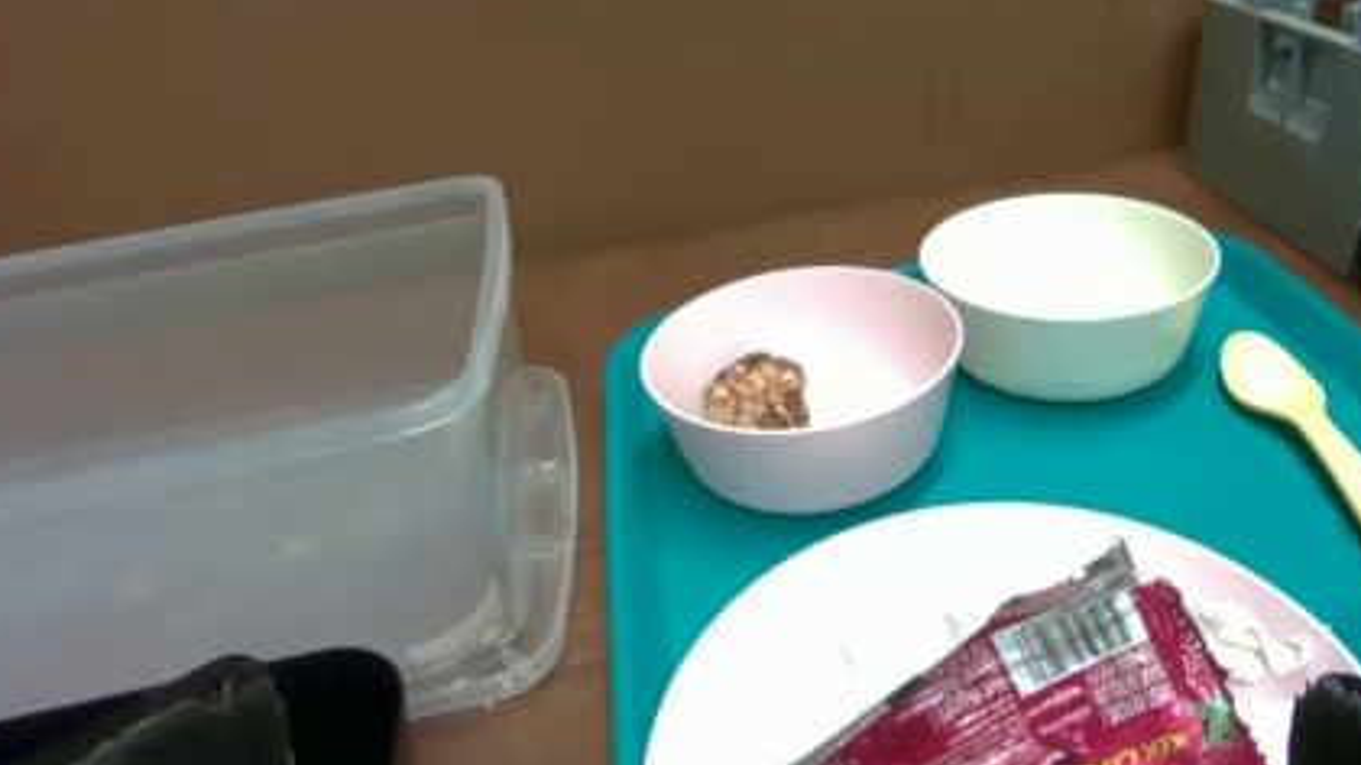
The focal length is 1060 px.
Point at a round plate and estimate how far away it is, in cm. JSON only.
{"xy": [863, 611], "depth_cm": 30.9}
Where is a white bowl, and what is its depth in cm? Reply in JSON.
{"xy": [1070, 273], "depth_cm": 47.5}
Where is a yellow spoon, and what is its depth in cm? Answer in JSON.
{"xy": [1265, 377], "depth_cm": 39.4}
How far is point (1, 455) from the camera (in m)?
0.443
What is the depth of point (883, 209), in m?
0.610
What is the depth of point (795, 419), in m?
0.390
